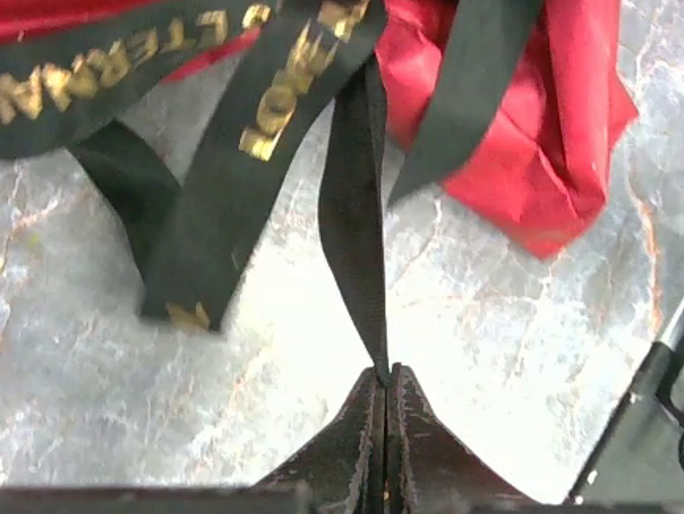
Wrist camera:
- In this picture, how far from the camera is pixel (x=283, y=92)? [cm] Answer in JSON.
- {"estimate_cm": 17.9}
- How far back from the lens is the black ribbon located at (x=277, y=75)? [cm] Answer in JSON.
- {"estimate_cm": 17.7}
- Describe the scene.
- Dark ribbons with gold lettering hang in front of shiny red wrapping on a grey marbled surface. The gripper's dark fingers reach in from the bottom and meet at the end of one ribbon. Part of another dark object shows at the lower right.
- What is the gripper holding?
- The end of a black ribbon
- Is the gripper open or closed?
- The gripper is closed, with its fingertips together on something thin.
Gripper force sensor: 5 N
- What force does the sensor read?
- 5 N
